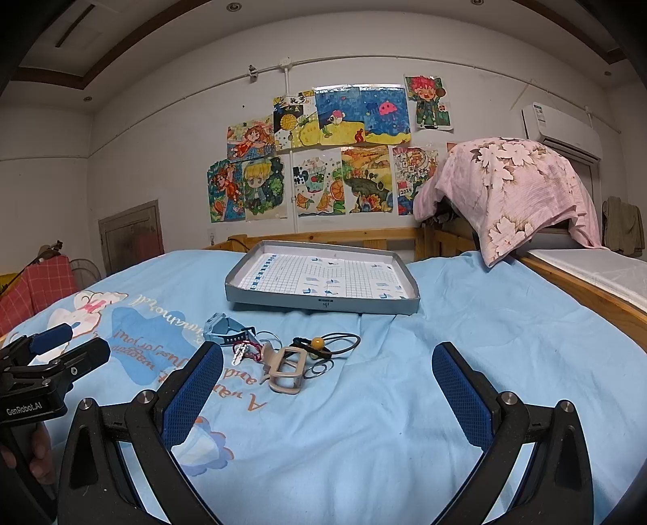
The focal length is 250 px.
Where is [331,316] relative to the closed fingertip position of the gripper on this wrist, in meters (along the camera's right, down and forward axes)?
(0.008, 0.038, 0.290)

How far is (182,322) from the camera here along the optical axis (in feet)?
1.24

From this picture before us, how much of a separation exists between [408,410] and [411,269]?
406 mm

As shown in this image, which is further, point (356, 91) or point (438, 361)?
point (356, 91)

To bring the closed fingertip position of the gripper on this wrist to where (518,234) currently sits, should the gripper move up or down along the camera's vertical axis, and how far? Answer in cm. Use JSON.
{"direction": "up", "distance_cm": 12.2}

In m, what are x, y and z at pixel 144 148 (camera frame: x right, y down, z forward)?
(-1.369, -0.944, 1.337)

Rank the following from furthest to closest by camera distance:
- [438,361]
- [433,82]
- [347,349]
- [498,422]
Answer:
[433,82] > [347,349] > [438,361] > [498,422]

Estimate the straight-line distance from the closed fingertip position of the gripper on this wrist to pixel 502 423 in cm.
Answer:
9.5

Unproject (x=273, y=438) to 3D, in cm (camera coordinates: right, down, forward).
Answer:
(-4.7, 15.1, 18.6)

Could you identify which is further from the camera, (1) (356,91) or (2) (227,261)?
(1) (356,91)

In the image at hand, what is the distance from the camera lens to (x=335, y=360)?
305 mm

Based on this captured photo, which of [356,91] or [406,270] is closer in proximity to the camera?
[406,270]

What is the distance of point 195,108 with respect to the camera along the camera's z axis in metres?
1.23

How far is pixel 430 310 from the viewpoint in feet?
1.32

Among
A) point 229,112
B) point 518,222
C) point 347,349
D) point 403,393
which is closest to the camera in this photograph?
point 403,393

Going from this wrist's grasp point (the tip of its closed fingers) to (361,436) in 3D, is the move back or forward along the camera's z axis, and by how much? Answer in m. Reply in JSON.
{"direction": "forward", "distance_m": 0.054}

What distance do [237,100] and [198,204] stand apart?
2.333 feet

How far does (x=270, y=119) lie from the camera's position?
3.970 ft

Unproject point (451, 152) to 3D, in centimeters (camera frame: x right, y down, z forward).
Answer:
(40.6, -38.8, 66.0)

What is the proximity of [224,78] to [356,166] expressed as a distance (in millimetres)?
1091

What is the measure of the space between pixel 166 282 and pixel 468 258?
2.230 feet

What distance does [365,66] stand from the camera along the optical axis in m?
1.06

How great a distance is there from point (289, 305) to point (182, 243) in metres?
1.43

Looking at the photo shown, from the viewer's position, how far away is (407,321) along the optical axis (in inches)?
14.06

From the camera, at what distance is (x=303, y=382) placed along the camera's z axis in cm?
26.6

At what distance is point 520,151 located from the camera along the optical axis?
18.60 inches

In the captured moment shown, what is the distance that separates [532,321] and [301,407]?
31.1cm
